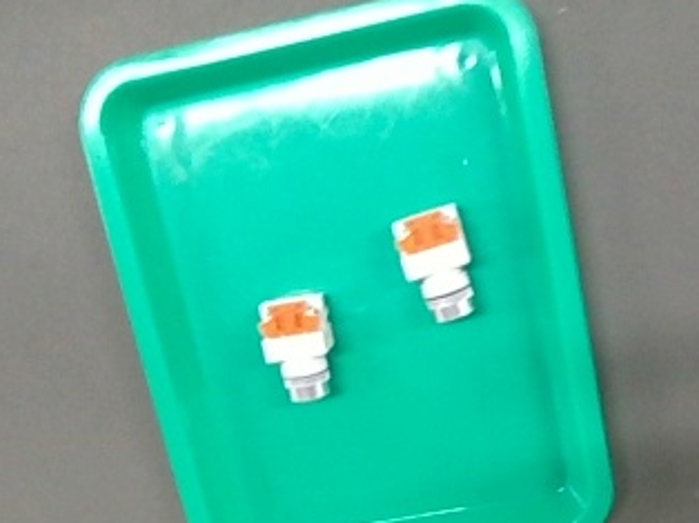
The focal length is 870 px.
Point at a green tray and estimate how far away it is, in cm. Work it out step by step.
Pixel: (257, 156)
Edge pixels: (136, 338), (572, 251)
Size in pixels = √((572 - 136)² + (338 - 251)²) = 445 px
Physical size ≈ 26.5 cm
Depth = focal length · physical size / size in pixels = 870 · 26.5 / 445 = 51.8 cm
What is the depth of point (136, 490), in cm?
57.5
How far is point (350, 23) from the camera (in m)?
0.477
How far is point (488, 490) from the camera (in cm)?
55.3
